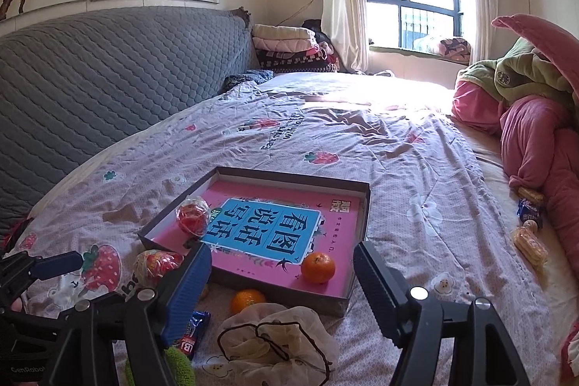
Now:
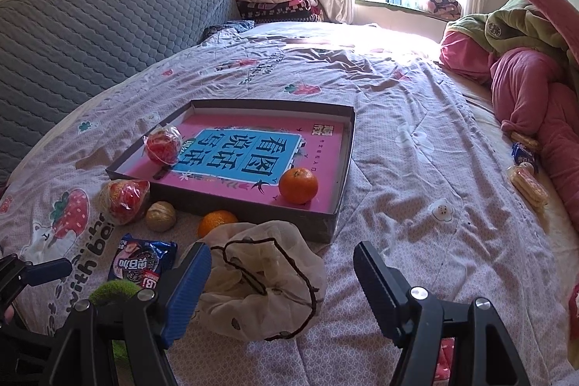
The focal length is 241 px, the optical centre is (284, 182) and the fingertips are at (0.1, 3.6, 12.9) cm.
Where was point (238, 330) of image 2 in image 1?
out of view
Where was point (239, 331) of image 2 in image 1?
out of view
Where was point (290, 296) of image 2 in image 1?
[309, 366]
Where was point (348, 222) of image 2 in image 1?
[360, 299]
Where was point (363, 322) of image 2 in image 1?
[366, 382]
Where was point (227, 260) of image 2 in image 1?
[258, 335]
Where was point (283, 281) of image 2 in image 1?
[304, 355]
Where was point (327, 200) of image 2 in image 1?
[342, 279]
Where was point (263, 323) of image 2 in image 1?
[286, 384]
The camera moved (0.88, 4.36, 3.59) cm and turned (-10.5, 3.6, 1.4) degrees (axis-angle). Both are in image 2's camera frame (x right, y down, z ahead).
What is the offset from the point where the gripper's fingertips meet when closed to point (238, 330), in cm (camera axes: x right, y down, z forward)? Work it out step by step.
In image 1: out of view, so can't triangulate
Depth ≈ 12.5 cm
Right of the camera ≈ -2.8 cm
Down from the camera ≈ 9.1 cm
From the fingertips = (right, down, depth) - fingertips = (-2.8, 9.1, 12.5) - (0.1, 3.6, 12.9) = (-2.9, 5.5, -0.4) cm
Between the fingers? no
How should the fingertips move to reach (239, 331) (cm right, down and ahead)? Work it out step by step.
In image 1: out of view, so can't triangulate
Depth ≈ 12.5 cm
Right of the camera ≈ -2.8 cm
Down from the camera ≈ 9.1 cm
From the fingertips = (right, down, depth) - fingertips = (-2.8, 9.1, 12.5) - (0.1, 3.6, 12.9) = (-2.9, 5.5, -0.4) cm
Between the fingers? no
